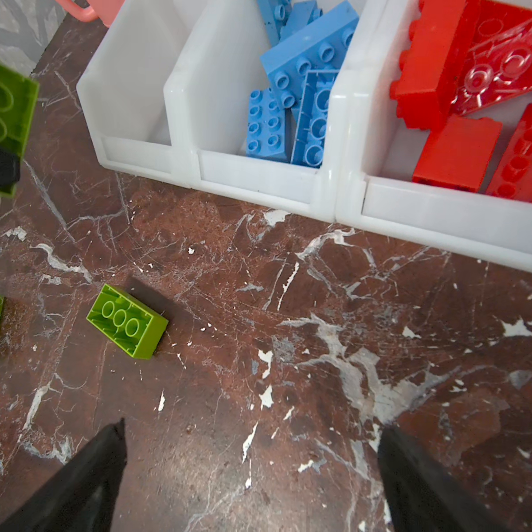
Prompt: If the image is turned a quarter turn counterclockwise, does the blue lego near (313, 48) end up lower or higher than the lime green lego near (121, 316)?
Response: higher

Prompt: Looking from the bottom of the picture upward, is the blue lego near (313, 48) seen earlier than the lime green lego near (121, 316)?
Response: no

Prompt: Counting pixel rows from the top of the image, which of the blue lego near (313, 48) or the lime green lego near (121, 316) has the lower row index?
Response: the blue lego

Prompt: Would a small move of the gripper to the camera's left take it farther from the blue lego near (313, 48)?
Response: yes

